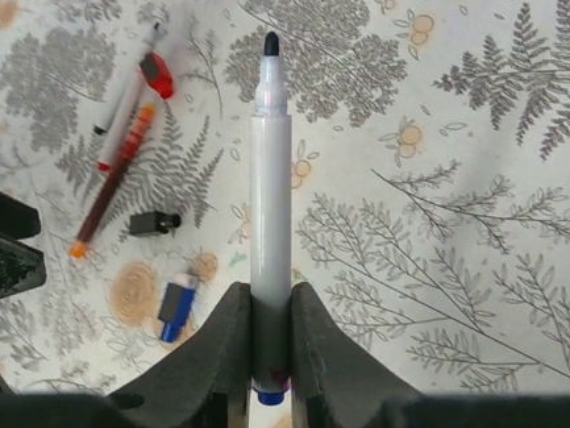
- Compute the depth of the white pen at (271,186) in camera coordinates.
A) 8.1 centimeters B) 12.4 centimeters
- B) 12.4 centimeters
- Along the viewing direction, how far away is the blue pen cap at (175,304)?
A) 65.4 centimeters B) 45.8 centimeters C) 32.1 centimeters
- C) 32.1 centimeters
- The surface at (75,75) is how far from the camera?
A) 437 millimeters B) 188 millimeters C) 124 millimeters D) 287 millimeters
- A) 437 millimeters
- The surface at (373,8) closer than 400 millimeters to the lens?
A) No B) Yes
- B) Yes
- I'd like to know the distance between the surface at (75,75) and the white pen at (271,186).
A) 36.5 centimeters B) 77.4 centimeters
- A) 36.5 centimeters
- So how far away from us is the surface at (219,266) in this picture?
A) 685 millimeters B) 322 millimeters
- B) 322 millimeters
